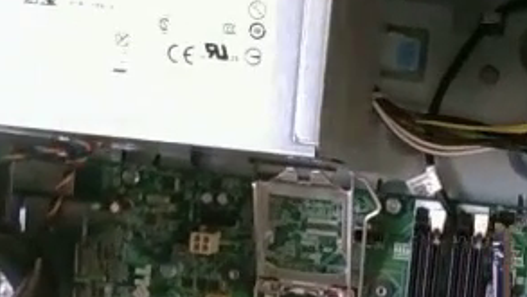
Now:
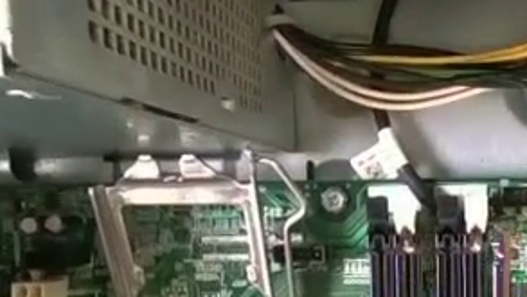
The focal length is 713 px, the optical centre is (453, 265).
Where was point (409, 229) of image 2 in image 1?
[439, 229]
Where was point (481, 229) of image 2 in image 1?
[482, 235]
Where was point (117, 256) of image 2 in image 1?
[260, 224]
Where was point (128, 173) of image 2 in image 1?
[278, 176]
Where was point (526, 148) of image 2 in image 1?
[516, 187]
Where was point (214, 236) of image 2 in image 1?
[315, 218]
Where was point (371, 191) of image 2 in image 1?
[417, 203]
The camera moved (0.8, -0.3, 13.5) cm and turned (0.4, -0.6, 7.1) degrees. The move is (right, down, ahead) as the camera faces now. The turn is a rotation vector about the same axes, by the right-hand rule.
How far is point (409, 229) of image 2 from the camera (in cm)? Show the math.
Match in image 1: (439, 229)
Lens distortion: small
With the camera's turn undone = (439, 229) rotated by (-0.4, 0.6, -7.1) degrees = (442, 236)
Disparity in x = 442 - 409 = 33 px
Pixels from centre = 442 - 453 = -11 px
Depth = (focal length * move right - pixels from centre * move ahead) / disparity = (713 * 0.8 - (-11) * 13.5) / 33 = (570.4 - (-148.5)) / 33 = 718.9 / 33 = 21.8 cm
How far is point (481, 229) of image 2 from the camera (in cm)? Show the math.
Match in image 1: (482, 235)
Lens distortion: small
With the camera's turn undone = (482, 235) rotated by (-0.4, 0.6, -7.1) degrees = (486, 236)
Disparity in y = 236 - 229 = 7 px, too small to triangulate
Estimated depth ~ 21.1 cm
